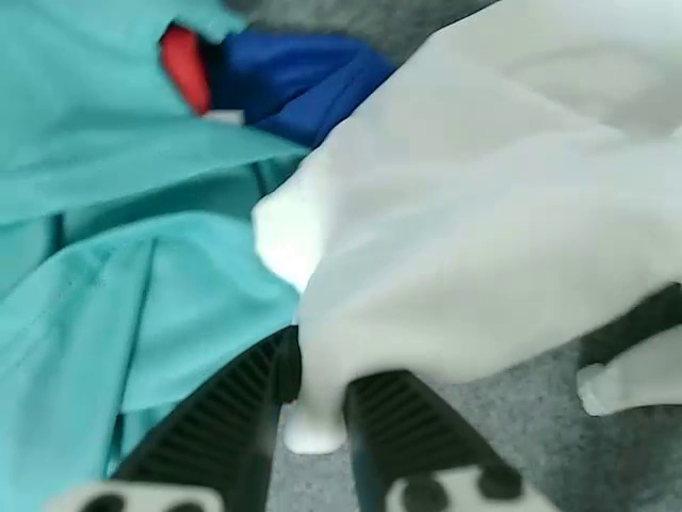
The teal shirt located at (107, 267) or the blue shirt located at (298, 80), which one's closer?
Answer:
The teal shirt.
distance from camera to the red shirt located at (188, 65)?
Answer:
The depth is 7 inches.
I need the actual distance from the blue shirt located at (298, 80) to the red shirt located at (188, 65), not the on-screen one.
Answer:
It comes to 2 inches.
